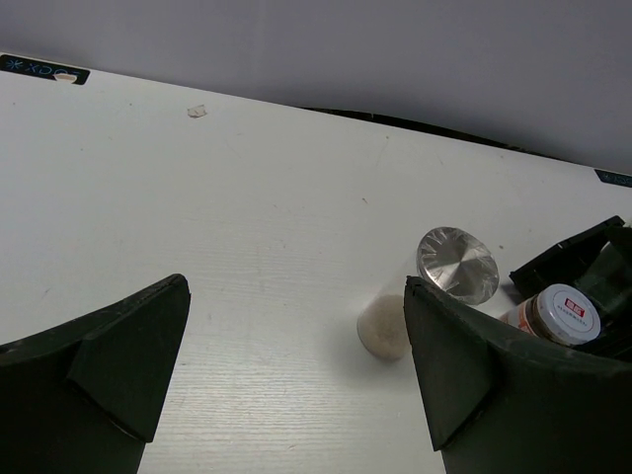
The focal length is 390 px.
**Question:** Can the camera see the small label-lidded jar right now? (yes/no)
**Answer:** Yes.

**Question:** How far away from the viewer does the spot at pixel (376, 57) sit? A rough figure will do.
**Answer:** Around 58 cm.

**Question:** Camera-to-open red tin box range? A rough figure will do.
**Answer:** No open red tin box in view.

